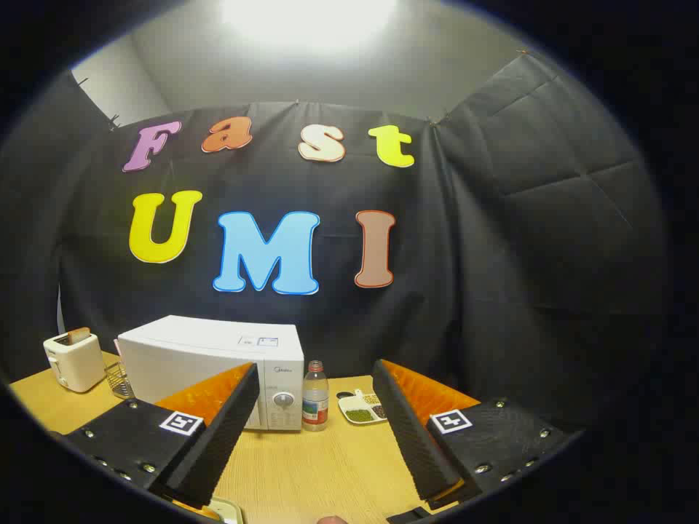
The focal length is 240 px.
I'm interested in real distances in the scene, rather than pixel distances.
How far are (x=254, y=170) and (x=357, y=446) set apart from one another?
3.242 feet

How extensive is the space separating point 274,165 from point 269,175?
5.4 cm

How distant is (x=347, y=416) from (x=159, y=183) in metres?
1.104

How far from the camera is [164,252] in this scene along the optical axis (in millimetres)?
643

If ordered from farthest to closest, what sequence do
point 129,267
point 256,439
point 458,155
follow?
point 458,155, point 129,267, point 256,439

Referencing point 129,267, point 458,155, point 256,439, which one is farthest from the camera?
point 458,155

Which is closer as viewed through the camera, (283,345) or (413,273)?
(283,345)

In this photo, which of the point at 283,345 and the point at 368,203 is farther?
the point at 368,203

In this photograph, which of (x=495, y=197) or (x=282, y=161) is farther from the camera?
(x=282, y=161)

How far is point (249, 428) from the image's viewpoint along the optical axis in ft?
1.149

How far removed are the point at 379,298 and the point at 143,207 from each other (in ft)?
3.186

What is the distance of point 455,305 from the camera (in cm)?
77.5

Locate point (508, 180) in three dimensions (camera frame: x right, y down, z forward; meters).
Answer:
(0.509, -0.293, 0.584)

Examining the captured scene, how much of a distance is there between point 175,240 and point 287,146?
57.1 cm

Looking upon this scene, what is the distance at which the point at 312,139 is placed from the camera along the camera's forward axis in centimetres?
81.7

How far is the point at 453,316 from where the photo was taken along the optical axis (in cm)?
77.4

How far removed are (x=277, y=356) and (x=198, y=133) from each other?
3.385 ft

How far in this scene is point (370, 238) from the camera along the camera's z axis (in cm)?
80.6

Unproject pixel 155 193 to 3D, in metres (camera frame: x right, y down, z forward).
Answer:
(-0.722, -0.314, 0.649)

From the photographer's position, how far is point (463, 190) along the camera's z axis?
30.46 inches

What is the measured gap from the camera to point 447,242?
81.5cm

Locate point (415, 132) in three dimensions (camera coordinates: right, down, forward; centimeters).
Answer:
(32.3, -68.1, 91.5)

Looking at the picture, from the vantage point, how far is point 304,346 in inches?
28.45
